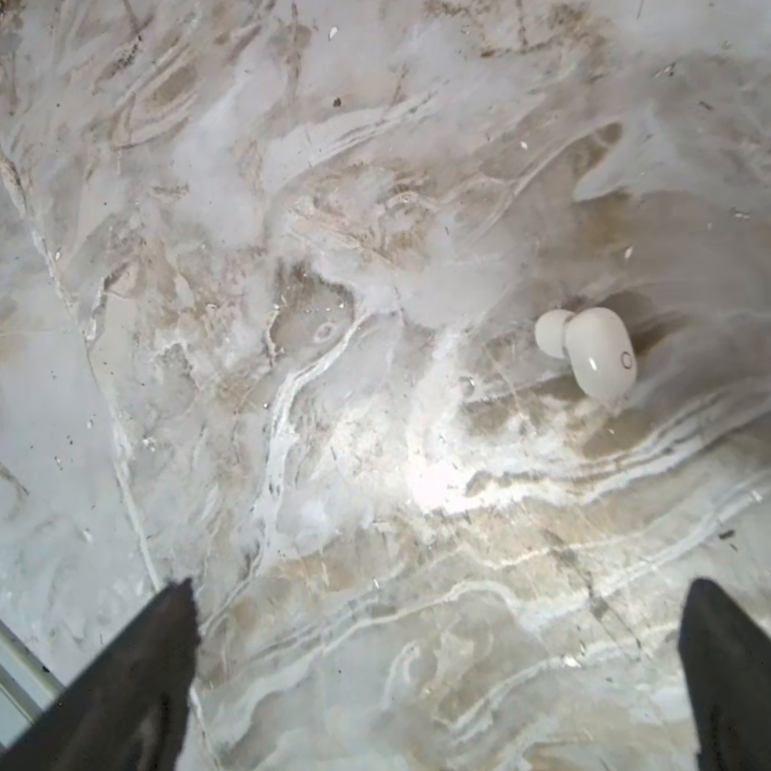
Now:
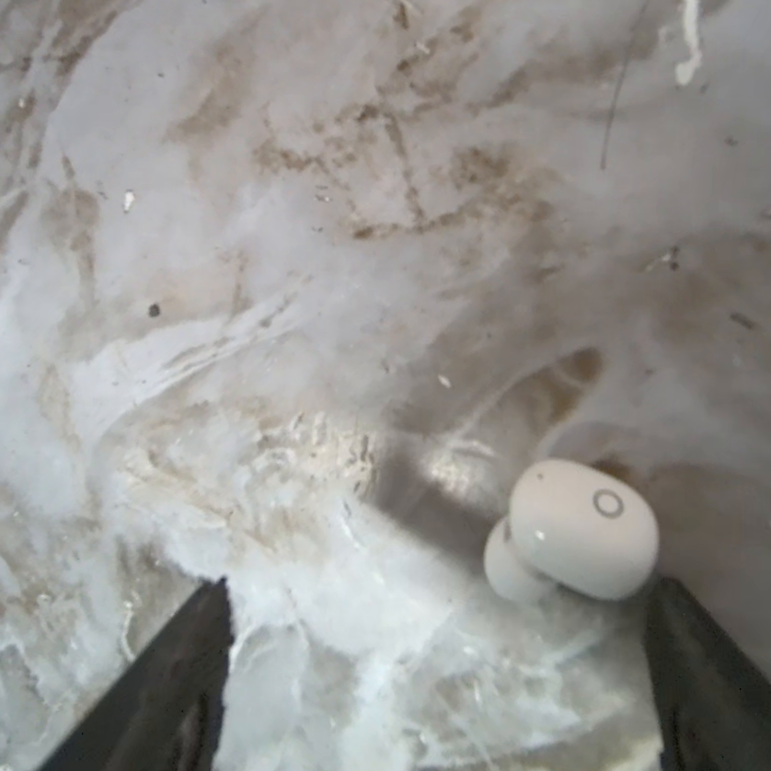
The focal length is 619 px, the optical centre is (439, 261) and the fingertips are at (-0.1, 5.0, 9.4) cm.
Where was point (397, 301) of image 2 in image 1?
[501, 95]
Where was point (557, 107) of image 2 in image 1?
out of view
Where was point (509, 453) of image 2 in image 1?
[558, 190]
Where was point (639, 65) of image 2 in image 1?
out of view
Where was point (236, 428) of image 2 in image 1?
[380, 179]
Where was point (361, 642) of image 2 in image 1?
[440, 320]
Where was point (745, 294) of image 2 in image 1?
[709, 90]
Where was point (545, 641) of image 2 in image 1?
[563, 309]
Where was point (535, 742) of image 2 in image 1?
[546, 378]
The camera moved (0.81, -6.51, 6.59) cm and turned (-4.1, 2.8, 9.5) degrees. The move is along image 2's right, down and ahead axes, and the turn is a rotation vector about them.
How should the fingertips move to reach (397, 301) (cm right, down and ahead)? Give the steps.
In image 1: (501, 95)
Lens distortion: small
With the camera's turn undone = (501, 95) rotated by (4.1, -2.8, -9.5) degrees = (439, 42)
Disparity in y = 42 − 301 = -259 px
Pixels from centre = 42 − 261 = -219 px
Depth = (focal length × move down − pixels from centre × move ahead) ÷ disparity = (619 × (-6.51) − (-219) × 6.59) ÷ (-259) = (-4029.69 − (-1443.21)) ÷ (-259) = -2586.48 ÷ (-259) = 10.0 cm
Right of the camera = (x − centre x) × depth ÷ focal length = (397 − 439) × 10.0 ÷ 619 = -0.7 cm
Down from the camera = (y − centre y) × depth ÷ focal length = (301 − 261) × 10.0 ÷ 619 = 0.6 cm
From the fingertips = (right, down, depth) − fingertips = (-0.7, 0.6, 10.0) − (-0.1, 5.0, 9.4) = (-0.6, -4.4, 0.6) cm
Between the fingers? no
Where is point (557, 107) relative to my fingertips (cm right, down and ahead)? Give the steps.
In image 1: out of view, so can't triangulate
Estimated depth ≈ 9.4 cm
Right of the camera = (x − centre x) × depth ÷ focal length = (557 − 439) × 9.4 ÷ 619 = 1.8 cm
Down from the camera = (y − centre y) × depth ÷ focal length = (107 − 261) × 9.4 ÷ 619 = -2.3 cm
From the fingertips = (right, down, depth) − fingertips = (1.8, -2.3, 9.4) − (-0.1, 5.0, 9.4) = (1.9, -7.3, 0.0) cm
Between the fingers? no
